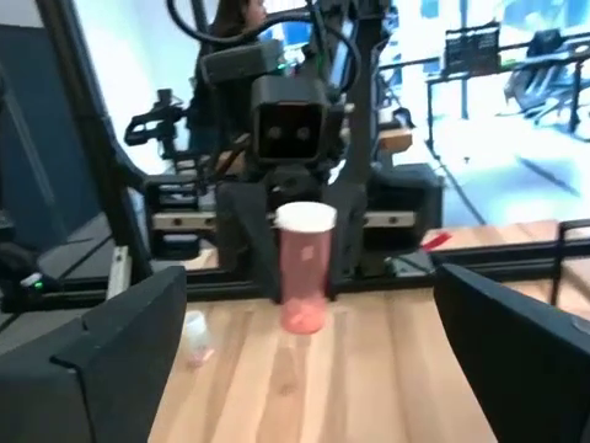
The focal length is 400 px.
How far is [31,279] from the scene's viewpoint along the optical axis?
2.213ft

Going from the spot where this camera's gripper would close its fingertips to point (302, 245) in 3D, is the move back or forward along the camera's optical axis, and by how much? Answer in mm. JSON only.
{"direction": "forward", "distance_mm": 70}

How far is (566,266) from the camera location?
12.59 inches

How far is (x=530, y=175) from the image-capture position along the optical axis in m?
3.13

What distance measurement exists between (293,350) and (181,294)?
0.41 meters

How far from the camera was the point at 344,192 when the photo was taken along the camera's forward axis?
0.24 m

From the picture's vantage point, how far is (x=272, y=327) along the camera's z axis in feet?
1.77

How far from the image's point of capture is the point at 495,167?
11.129ft

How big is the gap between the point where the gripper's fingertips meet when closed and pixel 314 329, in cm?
9.3

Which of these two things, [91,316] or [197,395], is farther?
[197,395]

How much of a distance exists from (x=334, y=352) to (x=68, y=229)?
354.8 cm

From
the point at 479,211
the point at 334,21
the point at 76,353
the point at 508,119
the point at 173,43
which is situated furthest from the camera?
the point at 508,119

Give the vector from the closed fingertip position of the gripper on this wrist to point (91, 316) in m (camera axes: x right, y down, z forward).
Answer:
(-0.045, 0.001, -0.036)

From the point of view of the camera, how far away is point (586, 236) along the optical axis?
1.984 ft

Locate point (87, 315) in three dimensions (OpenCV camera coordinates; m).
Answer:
(-0.040, 0.018, 0.075)

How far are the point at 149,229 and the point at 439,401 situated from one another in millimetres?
321

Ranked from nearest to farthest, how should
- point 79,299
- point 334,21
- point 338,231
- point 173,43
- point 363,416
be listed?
point 338,231 → point 363,416 → point 334,21 → point 79,299 → point 173,43

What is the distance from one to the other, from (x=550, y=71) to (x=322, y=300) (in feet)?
15.47

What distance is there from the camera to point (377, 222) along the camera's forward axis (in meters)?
0.27

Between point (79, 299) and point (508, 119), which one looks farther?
point (508, 119)

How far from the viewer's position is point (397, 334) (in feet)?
1.61

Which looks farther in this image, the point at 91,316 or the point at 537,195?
the point at 537,195

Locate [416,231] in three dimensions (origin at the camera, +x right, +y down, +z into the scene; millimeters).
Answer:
(82, 7, 275)

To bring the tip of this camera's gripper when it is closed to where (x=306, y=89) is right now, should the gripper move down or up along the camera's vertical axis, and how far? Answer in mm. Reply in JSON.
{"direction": "up", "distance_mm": 101}

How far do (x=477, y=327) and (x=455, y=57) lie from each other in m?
4.21

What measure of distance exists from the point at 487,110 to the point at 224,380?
4322 mm

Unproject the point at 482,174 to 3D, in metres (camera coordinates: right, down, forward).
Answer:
(1.540, -0.390, 3.317)
